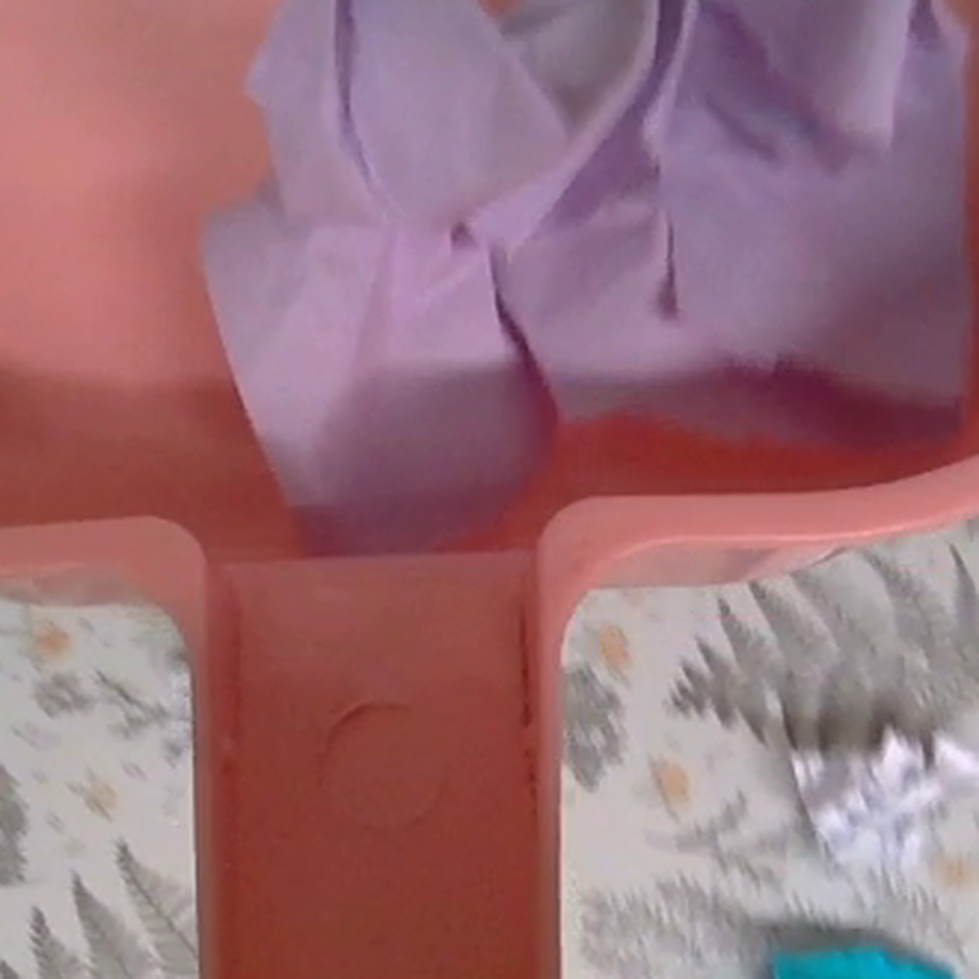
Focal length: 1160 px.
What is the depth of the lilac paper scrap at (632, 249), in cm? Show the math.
Actual span ≈ 7.4 cm
Endpoints: (203, 249), (965, 249)
Span in pixels = 965 - 203 = 762 px
Depth = focal length * actual span / span in pixels = 1160 * 7.4 / 762 = 11.3 cm
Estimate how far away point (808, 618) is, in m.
0.47
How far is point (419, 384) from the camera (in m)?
0.12
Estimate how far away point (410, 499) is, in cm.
11.9
